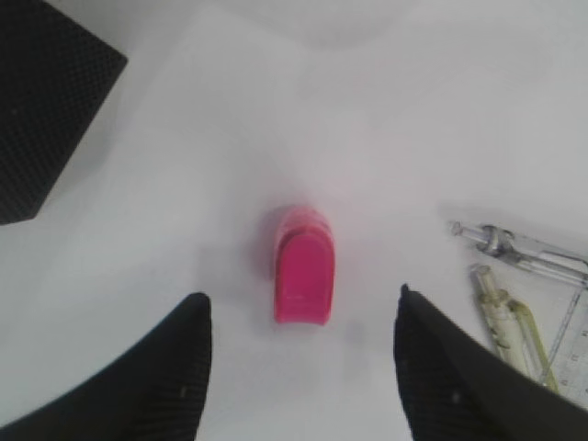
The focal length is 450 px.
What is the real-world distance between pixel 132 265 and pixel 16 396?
6.8 centimetres

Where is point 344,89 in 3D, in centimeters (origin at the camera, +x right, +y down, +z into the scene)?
(1.9, -4.4, 17.1)

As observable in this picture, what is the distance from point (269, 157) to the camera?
172mm

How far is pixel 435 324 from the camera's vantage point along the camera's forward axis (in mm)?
99

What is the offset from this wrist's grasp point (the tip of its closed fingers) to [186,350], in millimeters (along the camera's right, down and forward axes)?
(-25, -1, -24)

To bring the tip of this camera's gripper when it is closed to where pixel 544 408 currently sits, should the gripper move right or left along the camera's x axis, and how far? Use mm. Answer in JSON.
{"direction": "right", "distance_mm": 36}

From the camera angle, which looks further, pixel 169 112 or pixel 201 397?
pixel 169 112

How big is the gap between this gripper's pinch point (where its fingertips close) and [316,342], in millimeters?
60

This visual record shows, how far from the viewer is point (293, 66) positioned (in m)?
0.170

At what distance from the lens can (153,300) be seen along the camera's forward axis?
0.573 feet

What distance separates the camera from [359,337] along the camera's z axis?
0.177m

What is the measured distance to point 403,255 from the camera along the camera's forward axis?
17.5 cm

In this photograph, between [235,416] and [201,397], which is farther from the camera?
[235,416]

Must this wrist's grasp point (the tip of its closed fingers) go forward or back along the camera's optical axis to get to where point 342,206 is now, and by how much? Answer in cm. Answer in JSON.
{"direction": "forward", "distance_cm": 5.3}

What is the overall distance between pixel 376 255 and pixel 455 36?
0.287ft

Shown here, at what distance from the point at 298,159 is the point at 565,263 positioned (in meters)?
0.106

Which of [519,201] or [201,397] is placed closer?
[201,397]

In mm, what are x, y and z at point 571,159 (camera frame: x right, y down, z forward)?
(105, -18, 174)

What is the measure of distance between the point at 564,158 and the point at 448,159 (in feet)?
0.145

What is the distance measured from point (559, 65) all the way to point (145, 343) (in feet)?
0.565

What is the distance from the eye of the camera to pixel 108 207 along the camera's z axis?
0.172 m

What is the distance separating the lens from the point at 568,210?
0.175 m

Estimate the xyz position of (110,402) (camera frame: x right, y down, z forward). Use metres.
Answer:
(-0.029, 0.031, 0.071)

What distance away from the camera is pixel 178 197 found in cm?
17.2

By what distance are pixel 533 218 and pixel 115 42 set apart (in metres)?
0.171
